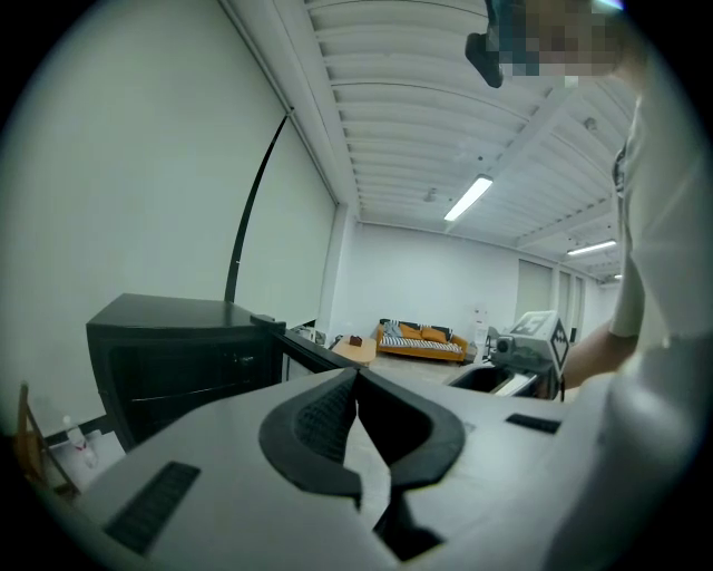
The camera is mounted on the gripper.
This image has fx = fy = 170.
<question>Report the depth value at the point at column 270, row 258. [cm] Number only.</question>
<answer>133.3</answer>
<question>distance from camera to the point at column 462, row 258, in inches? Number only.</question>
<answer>139.3</answer>
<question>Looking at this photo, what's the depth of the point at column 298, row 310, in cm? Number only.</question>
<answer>201.1</answer>
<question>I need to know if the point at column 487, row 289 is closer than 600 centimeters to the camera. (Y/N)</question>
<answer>Y</answer>
